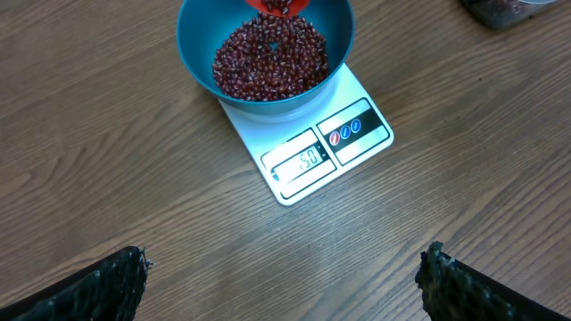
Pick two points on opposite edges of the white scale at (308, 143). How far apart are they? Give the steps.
Real size ≈ 15.2 cm
Opposite edges: (251, 156), (364, 89)
Size in pixels = √((364 - 251)² + (156 - 89)²) = 131 px
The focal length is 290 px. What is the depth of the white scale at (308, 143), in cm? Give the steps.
Depth = focal length · real size / size in pixels = 290 · 15.2 / 131 = 33.6 cm
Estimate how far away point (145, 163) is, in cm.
34.5
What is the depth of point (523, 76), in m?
0.36
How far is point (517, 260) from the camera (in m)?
0.30
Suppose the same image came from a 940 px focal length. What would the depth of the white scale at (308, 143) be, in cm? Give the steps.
Depth = focal length · real size / size in pixels = 940 · 15.2 / 131 = 109.1 cm
